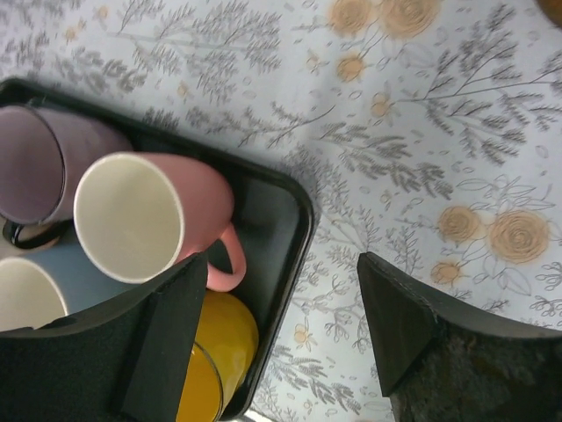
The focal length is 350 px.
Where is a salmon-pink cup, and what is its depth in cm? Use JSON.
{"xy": [149, 210], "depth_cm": 24.9}
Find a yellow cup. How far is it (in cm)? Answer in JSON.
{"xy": [225, 346], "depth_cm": 25.2}
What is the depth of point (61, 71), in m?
0.333
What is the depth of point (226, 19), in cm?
28.0
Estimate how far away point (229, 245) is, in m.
0.266
